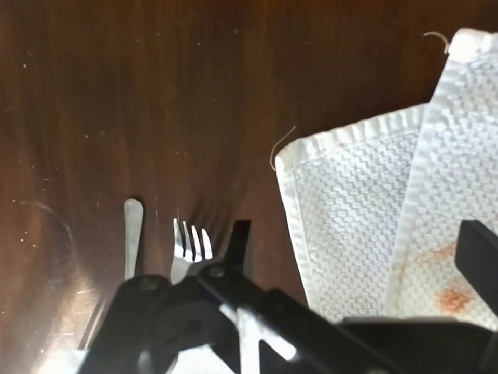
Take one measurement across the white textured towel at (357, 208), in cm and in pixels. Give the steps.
True size ≈ 6.4 cm
Endpoints: (281, 193), (400, 217)
Size in the image = √((400 - 281)² + (217 - 193)²) = 121 px
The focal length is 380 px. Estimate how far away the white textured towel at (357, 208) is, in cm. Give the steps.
Depth = focal length × true size / size in the image = 380 × 6.4 / 121 = 20.1 cm
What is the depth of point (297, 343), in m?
0.080
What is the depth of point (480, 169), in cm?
18.4
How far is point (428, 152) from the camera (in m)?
0.185
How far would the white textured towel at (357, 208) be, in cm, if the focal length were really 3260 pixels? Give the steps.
Depth = focal length × true size / size in the image = 3260 × 6.4 / 121 = 172.4 cm
